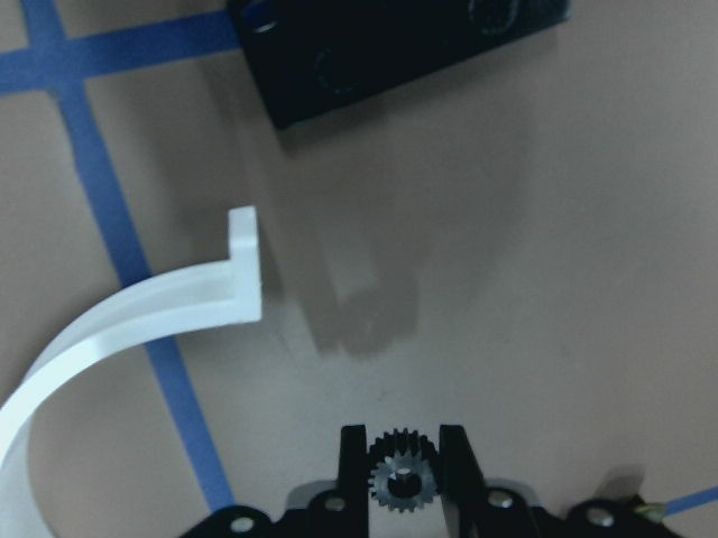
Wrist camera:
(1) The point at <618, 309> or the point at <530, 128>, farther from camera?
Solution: point at <618, 309>
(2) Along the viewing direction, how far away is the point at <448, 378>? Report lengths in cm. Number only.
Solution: 19.3
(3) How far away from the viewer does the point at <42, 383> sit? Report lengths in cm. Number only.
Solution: 14.4
